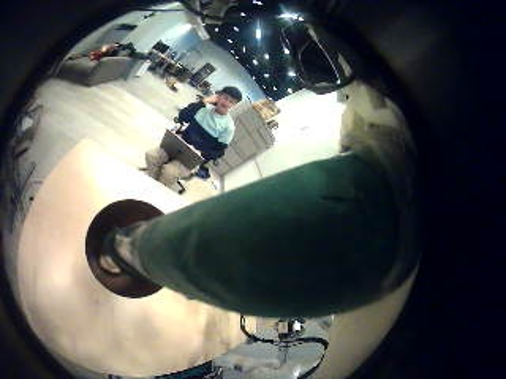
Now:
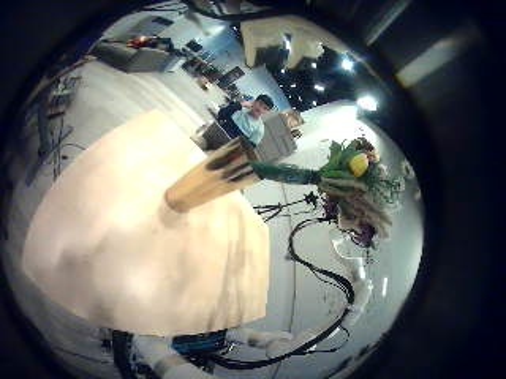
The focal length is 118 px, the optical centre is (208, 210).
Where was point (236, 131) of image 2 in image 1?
[201, 133]
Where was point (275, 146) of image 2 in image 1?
[252, 140]
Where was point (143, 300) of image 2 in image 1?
[111, 355]
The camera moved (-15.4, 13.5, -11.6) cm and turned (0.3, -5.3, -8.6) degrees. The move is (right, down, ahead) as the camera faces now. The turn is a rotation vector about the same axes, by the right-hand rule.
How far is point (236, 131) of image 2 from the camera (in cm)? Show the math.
In image 1: (201, 133)
Lens distortion: too large to triangulate
Depth ≈ 107.6 cm
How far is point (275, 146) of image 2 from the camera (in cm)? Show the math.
In image 1: (252, 140)
Lens distortion: too large to triangulate
Depth ≈ 183.7 cm
